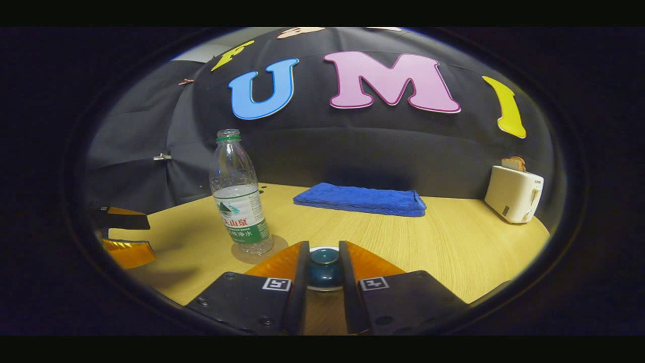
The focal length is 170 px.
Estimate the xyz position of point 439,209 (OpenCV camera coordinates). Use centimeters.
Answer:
(31.6, 7.4, 35.1)

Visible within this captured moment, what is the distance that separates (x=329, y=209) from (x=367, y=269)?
329mm

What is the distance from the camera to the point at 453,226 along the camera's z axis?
0.260 m

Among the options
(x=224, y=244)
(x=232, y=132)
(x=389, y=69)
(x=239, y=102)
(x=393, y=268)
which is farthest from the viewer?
(x=239, y=102)

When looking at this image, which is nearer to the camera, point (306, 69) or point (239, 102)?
point (306, 69)

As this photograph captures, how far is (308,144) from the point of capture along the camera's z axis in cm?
53.4

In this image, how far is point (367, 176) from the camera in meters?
0.507

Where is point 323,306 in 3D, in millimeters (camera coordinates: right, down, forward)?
(0, 150, 129)

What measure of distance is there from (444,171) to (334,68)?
0.513 meters

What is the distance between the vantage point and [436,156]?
1.267ft

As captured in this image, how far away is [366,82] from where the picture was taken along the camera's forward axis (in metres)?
0.376

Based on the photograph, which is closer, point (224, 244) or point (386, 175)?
point (224, 244)

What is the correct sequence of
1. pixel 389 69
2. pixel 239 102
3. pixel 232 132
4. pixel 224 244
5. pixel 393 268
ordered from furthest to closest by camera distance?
pixel 239 102 → pixel 389 69 → pixel 224 244 → pixel 232 132 → pixel 393 268

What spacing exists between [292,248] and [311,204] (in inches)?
12.71

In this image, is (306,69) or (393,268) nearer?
(393,268)

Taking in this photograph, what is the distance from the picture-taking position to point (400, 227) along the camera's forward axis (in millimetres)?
299

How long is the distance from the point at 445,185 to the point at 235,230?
21.96 inches

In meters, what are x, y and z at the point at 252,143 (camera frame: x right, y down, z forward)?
(-0.302, -0.199, 0.612)

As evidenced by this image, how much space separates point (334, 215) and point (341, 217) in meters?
0.019

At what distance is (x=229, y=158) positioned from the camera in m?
0.163

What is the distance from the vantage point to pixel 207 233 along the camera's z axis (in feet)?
0.917

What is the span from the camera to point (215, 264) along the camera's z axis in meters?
0.185

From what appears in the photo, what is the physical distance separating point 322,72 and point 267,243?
568 mm
